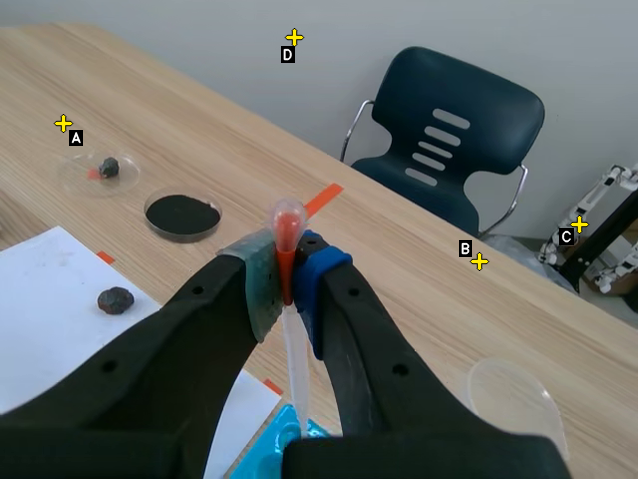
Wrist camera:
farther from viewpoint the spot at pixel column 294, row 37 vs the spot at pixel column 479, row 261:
The spot at pixel column 294, row 37.
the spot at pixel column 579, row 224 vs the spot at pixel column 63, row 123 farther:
The spot at pixel column 579, row 224.
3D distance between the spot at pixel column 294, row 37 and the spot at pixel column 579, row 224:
54.6in.
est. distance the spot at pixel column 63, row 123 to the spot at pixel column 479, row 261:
24.4in.
